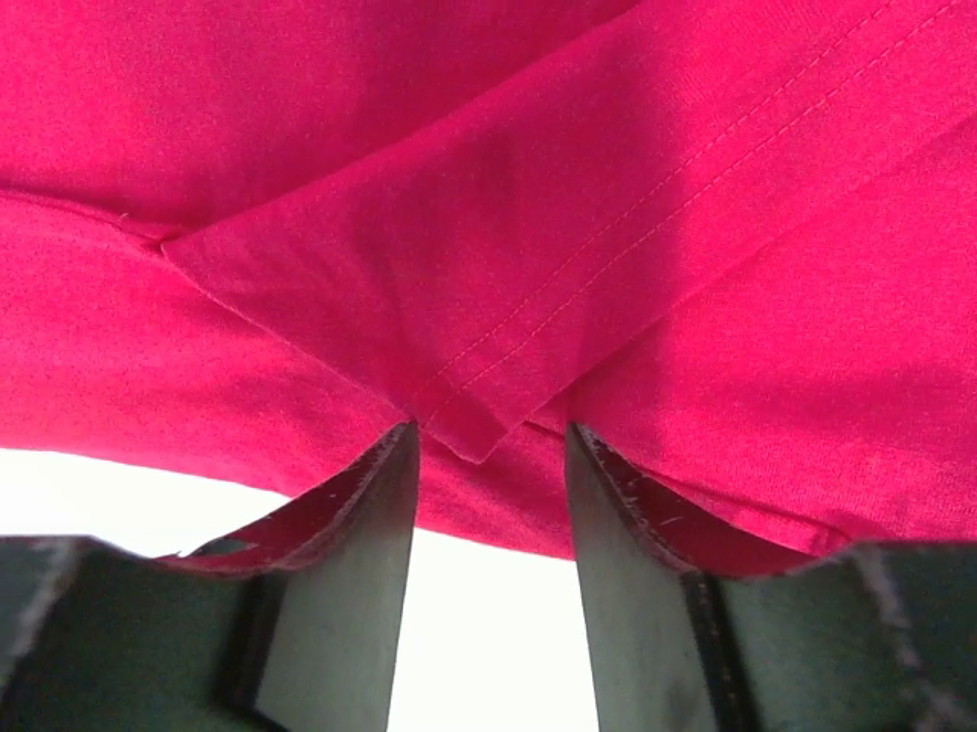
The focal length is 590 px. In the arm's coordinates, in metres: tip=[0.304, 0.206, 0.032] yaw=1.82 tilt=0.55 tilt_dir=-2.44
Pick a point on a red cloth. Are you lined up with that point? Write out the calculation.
Red cloth: at (299, 224)
Spot straight below the gripper: (495, 426)
Offset right in the picture ≈ -0.049 m
Offset up in the picture ≈ 0.051 m
Picture right, in the arm's axes = (cos(yaw), sin(yaw)) = (cos(1.82), sin(1.82)) = (-0.247, 0.969)
Picture up, in the arm's axes = (-sin(yaw), cos(yaw)) = (-0.969, -0.247)
Move = offset right · picture right + offset up · picture up = -0.049 · (-0.247, 0.969) + 0.051 · (-0.969, -0.247) = (-0.037, -0.060) m
Goal = tip + move = (0.304, 0.206) + (-0.037, -0.060) = (0.267, 0.146) m
Length of the move = √((-0.037)² + (-0.060)²) = 0.070 m
Lined up (within 0.02 m)? 0.070 ≥ 0.02, so no
